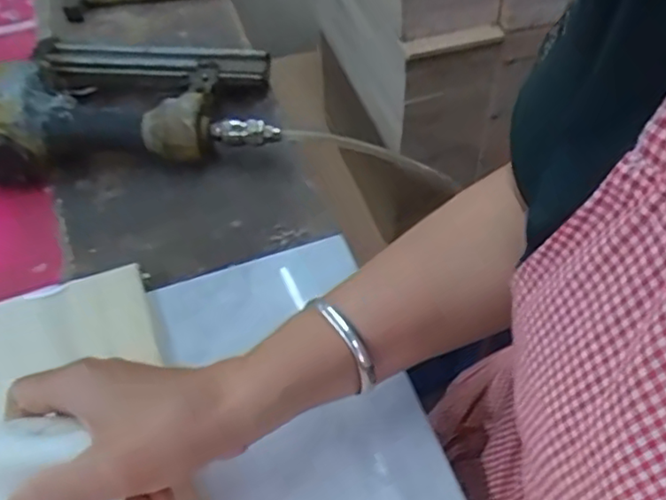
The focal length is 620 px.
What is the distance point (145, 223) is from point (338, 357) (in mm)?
263

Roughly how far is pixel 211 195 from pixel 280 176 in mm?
60

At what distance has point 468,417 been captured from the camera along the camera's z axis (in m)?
0.46

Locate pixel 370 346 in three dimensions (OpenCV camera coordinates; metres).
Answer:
(0.021, 0.052, 0.334)

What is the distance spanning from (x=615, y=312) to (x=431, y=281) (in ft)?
0.50

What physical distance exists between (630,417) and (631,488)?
0.02 meters

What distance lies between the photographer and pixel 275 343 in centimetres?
33.4

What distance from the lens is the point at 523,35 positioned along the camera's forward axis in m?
0.61

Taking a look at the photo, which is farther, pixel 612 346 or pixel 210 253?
pixel 210 253

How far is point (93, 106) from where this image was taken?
0.57 m

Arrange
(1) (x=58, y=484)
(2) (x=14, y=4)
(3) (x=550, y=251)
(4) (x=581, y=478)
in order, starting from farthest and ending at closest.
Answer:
1. (2) (x=14, y=4)
2. (1) (x=58, y=484)
3. (3) (x=550, y=251)
4. (4) (x=581, y=478)

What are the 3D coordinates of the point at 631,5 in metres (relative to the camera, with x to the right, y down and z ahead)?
(0.098, -0.080, 0.204)

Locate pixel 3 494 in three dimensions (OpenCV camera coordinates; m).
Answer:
(-0.150, 0.112, 0.289)

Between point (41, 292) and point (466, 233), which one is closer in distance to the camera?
point (466, 233)

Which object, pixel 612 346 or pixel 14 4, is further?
pixel 14 4

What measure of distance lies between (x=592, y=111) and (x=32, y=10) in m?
0.69

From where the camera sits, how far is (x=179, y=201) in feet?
1.77

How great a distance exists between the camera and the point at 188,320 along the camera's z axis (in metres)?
0.44

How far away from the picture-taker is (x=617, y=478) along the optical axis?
6.96 inches

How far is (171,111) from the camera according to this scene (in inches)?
20.87

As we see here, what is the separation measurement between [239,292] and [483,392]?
20.0cm

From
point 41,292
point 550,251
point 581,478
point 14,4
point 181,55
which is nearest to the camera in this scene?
point 581,478

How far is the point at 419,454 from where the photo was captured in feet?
1.25
